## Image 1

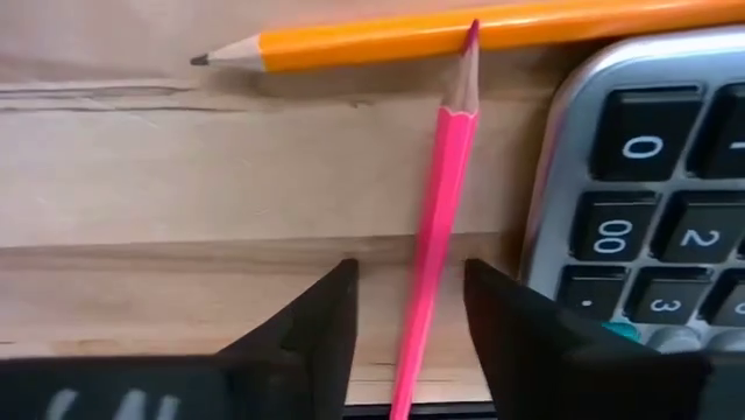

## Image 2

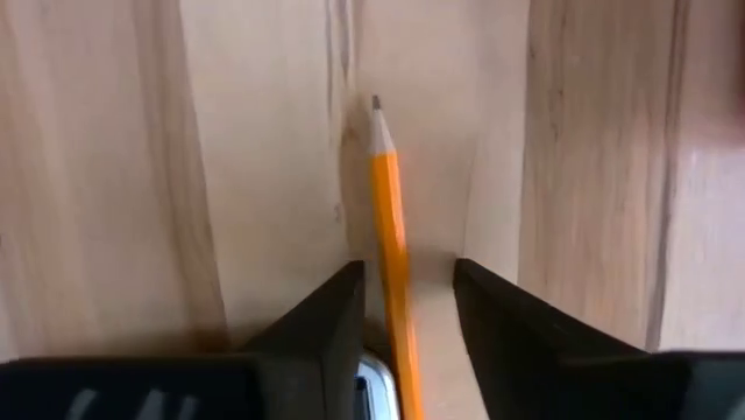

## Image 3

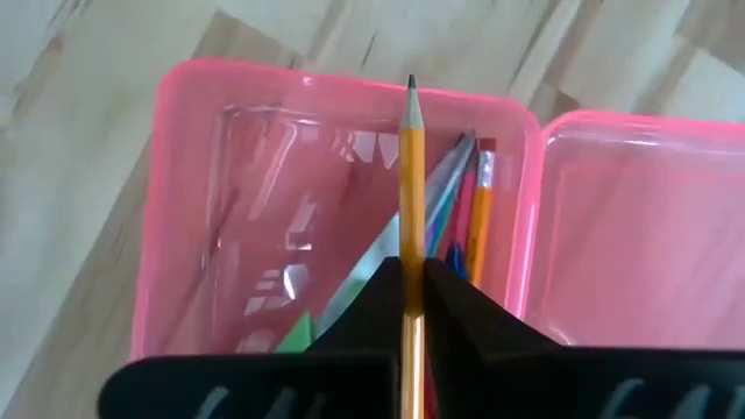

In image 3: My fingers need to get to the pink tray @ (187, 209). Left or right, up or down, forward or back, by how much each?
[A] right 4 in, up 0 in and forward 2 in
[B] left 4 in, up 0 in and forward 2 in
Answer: [B]
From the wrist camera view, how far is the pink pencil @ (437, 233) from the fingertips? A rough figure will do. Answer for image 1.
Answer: 1 in
